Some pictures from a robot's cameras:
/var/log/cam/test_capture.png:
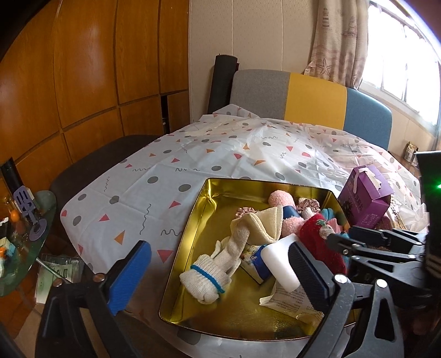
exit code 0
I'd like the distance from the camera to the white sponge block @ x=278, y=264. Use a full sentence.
The white sponge block @ x=278, y=264 has a depth from the camera of 15.4 cm.
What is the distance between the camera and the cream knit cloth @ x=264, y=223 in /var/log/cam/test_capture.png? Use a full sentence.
The estimated depth of the cream knit cloth @ x=264, y=223 in /var/log/cam/test_capture.png from the camera is 19.1 cm.
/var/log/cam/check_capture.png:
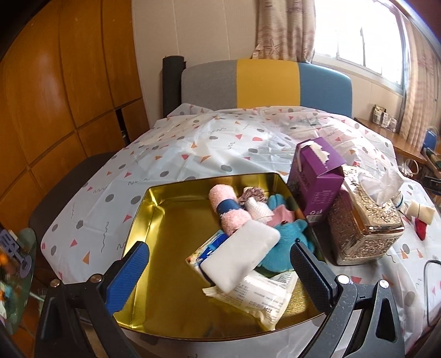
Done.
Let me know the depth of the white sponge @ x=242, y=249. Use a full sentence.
The z-distance from the camera to the white sponge @ x=242, y=249 is 19.8 cm.
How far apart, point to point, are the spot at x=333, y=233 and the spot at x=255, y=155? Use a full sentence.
The vector from the spot at x=333, y=233 to the spot at x=255, y=155 has a length of 32.5 cm.
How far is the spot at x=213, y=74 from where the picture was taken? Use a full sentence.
The distance from the camera to the spot at x=213, y=74 is 87.6 cm.
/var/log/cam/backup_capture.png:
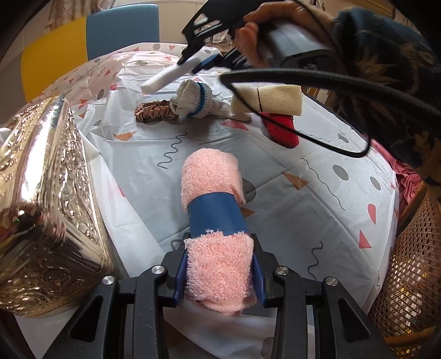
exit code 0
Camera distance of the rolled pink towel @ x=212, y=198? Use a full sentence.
Along the camera's viewing axis, the rolled pink towel @ x=212, y=198 is 11.2 cm out.
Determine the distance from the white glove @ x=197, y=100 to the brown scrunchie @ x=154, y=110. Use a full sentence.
The segment joining the white glove @ x=197, y=100 and the brown scrunchie @ x=154, y=110 has a length of 6.5 cm.
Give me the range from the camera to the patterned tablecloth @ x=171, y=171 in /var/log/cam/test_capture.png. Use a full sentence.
The camera is separated from the patterned tablecloth @ x=171, y=171 in /var/log/cam/test_capture.png by 46.5 cm.
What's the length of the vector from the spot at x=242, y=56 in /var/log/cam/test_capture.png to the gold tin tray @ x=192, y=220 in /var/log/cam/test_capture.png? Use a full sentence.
The segment joining the spot at x=242, y=56 in /var/log/cam/test_capture.png and the gold tin tray @ x=192, y=220 in /var/log/cam/test_capture.png has a length of 134.4 cm.
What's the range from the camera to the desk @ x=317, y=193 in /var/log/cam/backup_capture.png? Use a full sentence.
Along the camera's viewing axis, the desk @ x=317, y=193 in /var/log/cam/backup_capture.png is 17.3 cm out.
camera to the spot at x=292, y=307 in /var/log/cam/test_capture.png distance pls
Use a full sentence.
The distance from the camera to the spot at x=292, y=307 in /var/log/cam/test_capture.png is 16.0 cm.
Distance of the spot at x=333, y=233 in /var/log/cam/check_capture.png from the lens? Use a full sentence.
The spot at x=333, y=233 in /var/log/cam/check_capture.png lies at roughly 24.2 cm from the camera.
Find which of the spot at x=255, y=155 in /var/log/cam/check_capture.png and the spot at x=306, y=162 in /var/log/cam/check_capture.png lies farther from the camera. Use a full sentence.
Of the spot at x=255, y=155 in /var/log/cam/check_capture.png and the spot at x=306, y=162 in /var/log/cam/check_capture.png, the more remote from the camera is the spot at x=255, y=155 in /var/log/cam/check_capture.png.
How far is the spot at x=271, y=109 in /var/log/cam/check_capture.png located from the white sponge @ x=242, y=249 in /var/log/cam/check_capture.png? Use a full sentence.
distance from the spot at x=271, y=109 in /var/log/cam/check_capture.png to the white sponge @ x=242, y=249 in /var/log/cam/check_capture.png is roughly 89.7 cm
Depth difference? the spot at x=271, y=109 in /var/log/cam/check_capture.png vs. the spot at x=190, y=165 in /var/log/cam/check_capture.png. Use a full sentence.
Subtracting the depth of the spot at x=190, y=165 in /var/log/cam/check_capture.png from that of the spot at x=271, y=109 in /var/log/cam/check_capture.png gives 38.6 cm.
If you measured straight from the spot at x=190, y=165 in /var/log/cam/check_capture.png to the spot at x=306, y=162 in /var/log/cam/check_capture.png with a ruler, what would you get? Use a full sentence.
The estimated distance from the spot at x=306, y=162 in /var/log/cam/check_capture.png to the spot at x=190, y=165 in /var/log/cam/check_capture.png is 31.4 cm.
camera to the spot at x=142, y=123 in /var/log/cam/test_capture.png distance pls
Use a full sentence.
The z-distance from the camera to the spot at x=142, y=123 in /var/log/cam/test_capture.png is 100.5 cm.
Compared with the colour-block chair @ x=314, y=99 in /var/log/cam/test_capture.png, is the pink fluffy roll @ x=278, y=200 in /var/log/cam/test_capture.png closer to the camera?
yes
